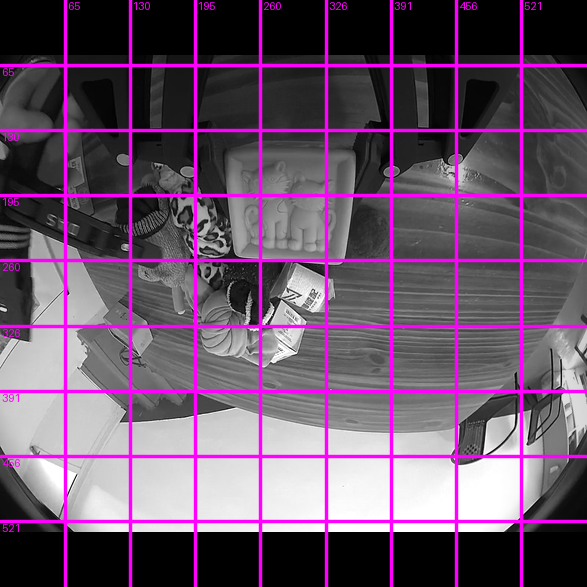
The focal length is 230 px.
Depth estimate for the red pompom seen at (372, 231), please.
Approx. 15.9 cm
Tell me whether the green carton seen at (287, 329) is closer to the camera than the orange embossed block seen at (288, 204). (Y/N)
N
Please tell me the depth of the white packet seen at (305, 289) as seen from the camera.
Approx. 20.4 cm
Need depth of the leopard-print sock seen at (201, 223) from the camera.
Approx. 16.8 cm
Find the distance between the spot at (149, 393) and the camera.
Approx. 140.9 cm
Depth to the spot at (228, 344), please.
Approx. 20.4 cm
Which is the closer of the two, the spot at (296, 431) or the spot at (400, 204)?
The spot at (400, 204)
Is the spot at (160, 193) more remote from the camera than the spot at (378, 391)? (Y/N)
N
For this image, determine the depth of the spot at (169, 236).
Approx. 17.8 cm
